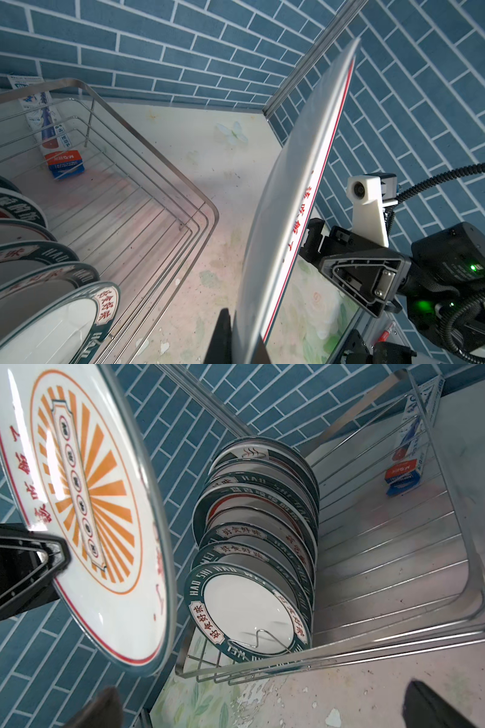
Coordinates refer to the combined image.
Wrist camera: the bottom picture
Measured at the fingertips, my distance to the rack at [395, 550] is thirty-three centimetres.
